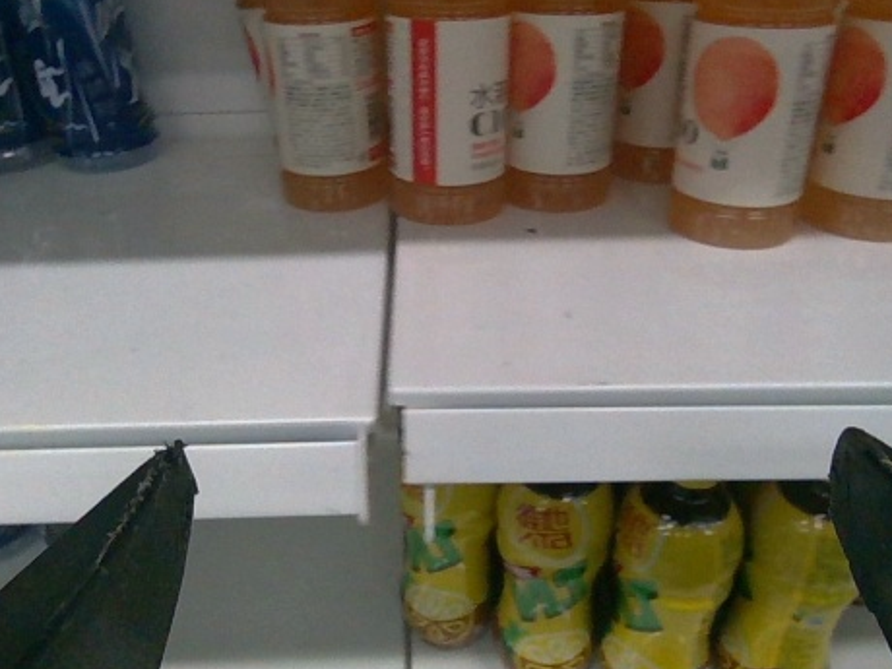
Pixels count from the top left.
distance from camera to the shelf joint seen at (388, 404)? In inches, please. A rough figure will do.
~12 inches
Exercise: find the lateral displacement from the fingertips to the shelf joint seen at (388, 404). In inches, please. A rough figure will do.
left by 1 inch
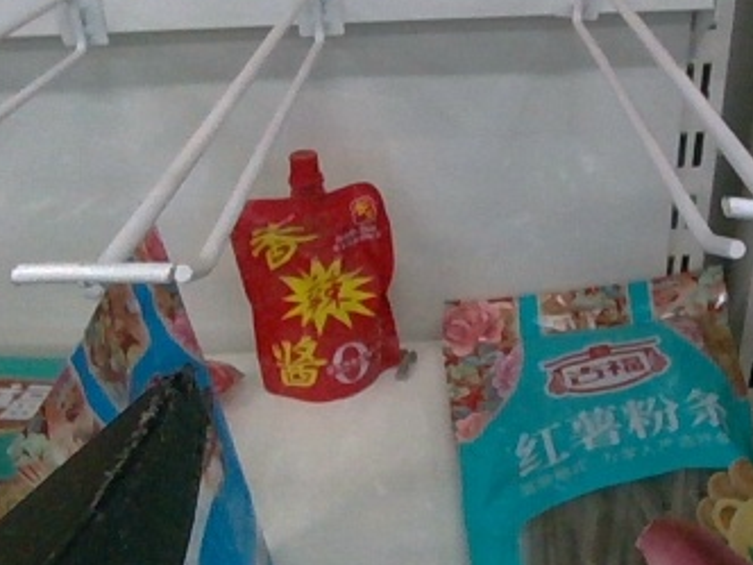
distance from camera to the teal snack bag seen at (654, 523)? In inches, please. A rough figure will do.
~18 inches
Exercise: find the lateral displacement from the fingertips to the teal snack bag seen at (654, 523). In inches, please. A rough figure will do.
right by 3 inches
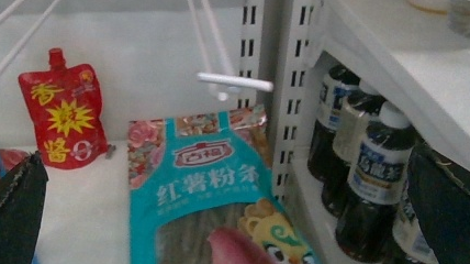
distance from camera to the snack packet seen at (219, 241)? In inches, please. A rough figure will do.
~17 inches
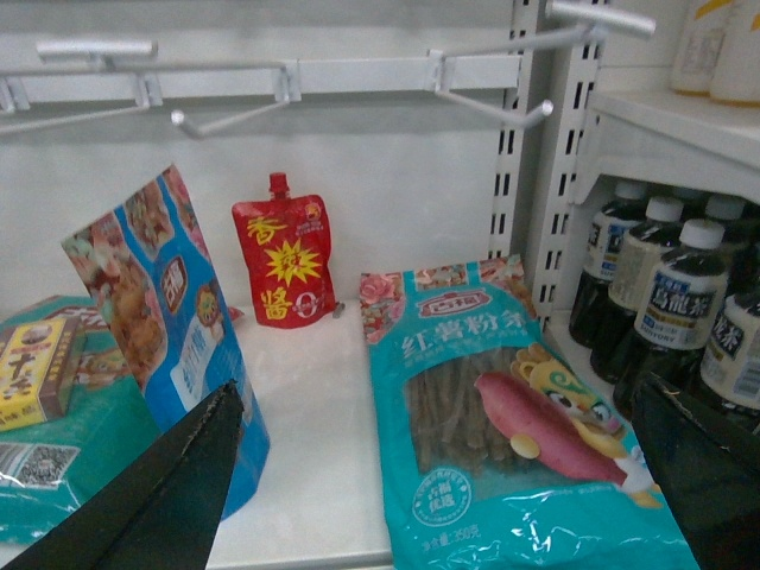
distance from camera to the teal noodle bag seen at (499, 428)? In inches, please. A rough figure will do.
~14 inches
